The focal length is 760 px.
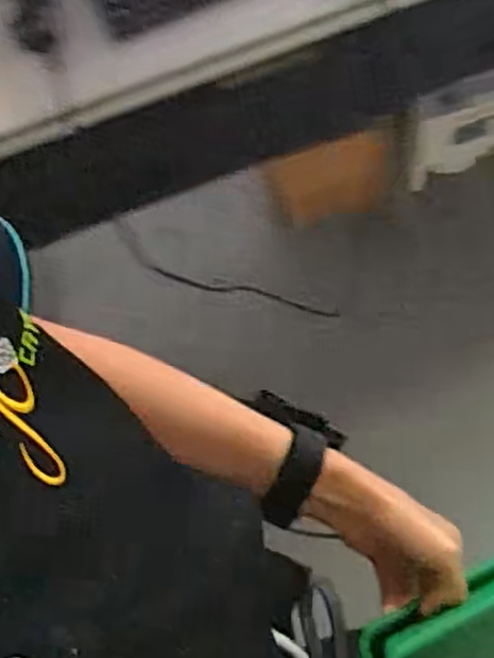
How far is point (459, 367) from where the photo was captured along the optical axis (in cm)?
152.2

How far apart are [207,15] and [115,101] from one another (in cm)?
13.0

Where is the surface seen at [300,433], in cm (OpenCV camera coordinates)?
(3.4, 6.7, 49.0)

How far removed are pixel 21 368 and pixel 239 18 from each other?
55.1 centimetres

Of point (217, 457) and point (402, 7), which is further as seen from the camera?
point (402, 7)

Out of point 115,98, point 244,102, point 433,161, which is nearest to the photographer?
point 115,98

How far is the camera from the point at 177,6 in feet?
2.406

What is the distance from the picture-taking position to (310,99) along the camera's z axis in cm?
81.6

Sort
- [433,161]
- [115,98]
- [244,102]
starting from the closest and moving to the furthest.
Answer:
[115,98]
[244,102]
[433,161]

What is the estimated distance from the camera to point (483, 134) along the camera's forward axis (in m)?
1.473

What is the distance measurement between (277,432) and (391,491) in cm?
8.2

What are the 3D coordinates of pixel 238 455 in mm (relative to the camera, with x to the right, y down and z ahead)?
(-5, 79, 480)

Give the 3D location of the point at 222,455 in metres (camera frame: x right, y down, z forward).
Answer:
(-0.015, 0.079, 0.479)

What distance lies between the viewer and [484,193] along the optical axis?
5.119 ft

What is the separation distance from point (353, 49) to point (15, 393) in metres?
0.599

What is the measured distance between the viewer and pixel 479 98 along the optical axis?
1.342 metres

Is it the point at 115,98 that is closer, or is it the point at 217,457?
the point at 217,457

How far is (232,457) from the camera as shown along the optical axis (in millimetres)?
480

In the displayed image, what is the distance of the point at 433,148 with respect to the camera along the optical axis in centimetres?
147.0

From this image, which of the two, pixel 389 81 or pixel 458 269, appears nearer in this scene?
pixel 389 81

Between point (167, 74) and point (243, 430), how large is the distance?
1.261ft

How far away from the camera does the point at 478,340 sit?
1.526 meters

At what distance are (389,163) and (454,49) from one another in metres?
0.521
